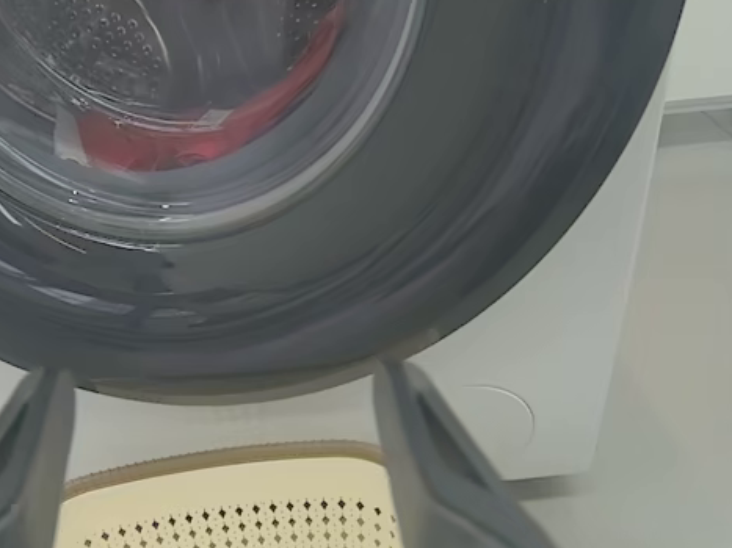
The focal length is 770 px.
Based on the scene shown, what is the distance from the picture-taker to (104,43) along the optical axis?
46.5 centimetres

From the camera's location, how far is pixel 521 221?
37.3 centimetres

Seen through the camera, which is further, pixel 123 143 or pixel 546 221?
pixel 123 143

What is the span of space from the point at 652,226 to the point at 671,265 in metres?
0.09

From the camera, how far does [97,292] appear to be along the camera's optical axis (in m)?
0.42

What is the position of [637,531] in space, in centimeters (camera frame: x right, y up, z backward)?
(20.8, -20.3, -64.0)

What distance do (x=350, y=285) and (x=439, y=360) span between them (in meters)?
0.15

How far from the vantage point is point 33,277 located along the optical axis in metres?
0.42

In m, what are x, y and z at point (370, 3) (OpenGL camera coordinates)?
(0.001, 0.147, -0.431)

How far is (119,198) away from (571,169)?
251 millimetres

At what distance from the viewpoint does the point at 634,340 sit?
842mm

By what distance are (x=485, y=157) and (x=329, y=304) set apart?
110 millimetres

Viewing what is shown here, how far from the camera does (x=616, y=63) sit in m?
0.33

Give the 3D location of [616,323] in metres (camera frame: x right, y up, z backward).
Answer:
(0.166, -0.035, -0.562)

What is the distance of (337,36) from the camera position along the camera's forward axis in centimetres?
44.9

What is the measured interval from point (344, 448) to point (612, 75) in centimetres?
28.7

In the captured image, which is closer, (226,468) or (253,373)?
(253,373)

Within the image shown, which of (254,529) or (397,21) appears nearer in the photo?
(397,21)

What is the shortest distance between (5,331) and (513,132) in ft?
0.99

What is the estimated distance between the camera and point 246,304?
426 millimetres

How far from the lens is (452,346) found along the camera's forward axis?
545mm
